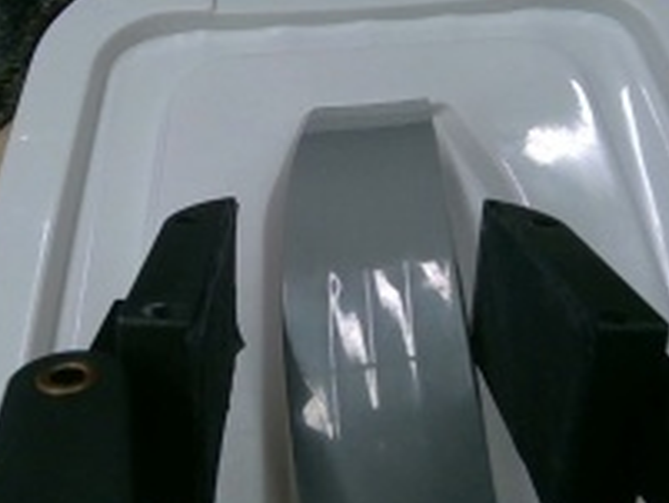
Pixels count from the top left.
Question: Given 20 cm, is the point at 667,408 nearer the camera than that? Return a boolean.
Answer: True

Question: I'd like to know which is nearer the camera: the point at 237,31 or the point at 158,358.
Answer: The point at 158,358.

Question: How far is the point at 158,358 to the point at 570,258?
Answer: Around 4.8 cm, point to point.

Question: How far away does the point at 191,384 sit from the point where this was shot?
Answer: 7.3 cm.

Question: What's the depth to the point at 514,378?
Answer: The camera is 9.1 cm from the point at 514,378.

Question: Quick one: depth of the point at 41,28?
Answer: It's roughly 33.8 cm from the lens.

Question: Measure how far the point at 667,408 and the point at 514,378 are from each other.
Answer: It's about 2.4 cm.

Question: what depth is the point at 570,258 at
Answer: The point at 570,258 sits about 8.5 cm away.

